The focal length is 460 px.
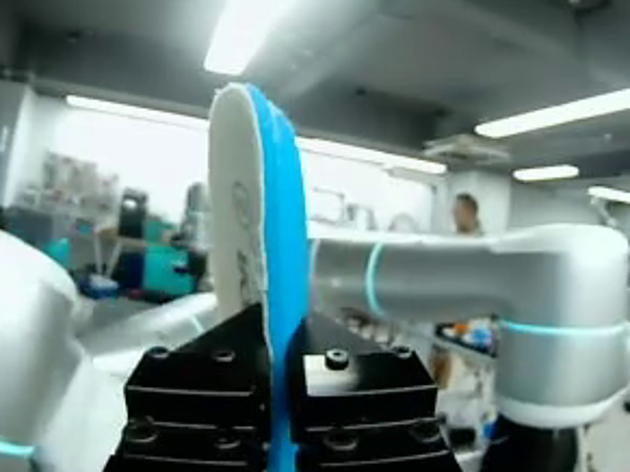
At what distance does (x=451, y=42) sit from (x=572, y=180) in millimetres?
3564

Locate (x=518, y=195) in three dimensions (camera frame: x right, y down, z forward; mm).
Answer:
(2578, -414, 5398)

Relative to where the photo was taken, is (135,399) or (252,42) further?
(252,42)

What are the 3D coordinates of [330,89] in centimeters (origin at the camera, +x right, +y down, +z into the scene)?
(17.1, -152.1, 462.7)

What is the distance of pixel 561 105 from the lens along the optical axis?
3.307 metres

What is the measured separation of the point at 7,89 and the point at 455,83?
15.281ft

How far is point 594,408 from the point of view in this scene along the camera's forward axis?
0.354 m

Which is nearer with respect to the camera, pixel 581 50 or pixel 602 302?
pixel 602 302

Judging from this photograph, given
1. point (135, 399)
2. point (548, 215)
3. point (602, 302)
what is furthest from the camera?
point (548, 215)

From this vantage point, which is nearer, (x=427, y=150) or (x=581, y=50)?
(x=581, y=50)

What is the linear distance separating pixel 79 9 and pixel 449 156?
13.764 ft

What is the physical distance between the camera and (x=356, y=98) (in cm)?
474.3

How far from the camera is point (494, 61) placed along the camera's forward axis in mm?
3306

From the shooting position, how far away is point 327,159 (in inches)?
195.93

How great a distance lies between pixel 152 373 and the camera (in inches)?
3.37

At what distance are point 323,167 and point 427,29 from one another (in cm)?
222.0

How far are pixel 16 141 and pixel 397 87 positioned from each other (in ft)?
13.209

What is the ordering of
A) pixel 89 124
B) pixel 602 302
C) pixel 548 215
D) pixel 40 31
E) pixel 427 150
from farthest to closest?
pixel 548 215 → pixel 427 150 → pixel 89 124 → pixel 40 31 → pixel 602 302

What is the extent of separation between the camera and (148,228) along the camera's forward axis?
3705mm

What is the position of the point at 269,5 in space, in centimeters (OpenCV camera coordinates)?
(-23.1, -121.1, 219.3)

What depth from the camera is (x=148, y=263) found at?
2.937m

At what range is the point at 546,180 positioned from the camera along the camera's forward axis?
5.478 m

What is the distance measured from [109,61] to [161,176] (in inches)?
51.97
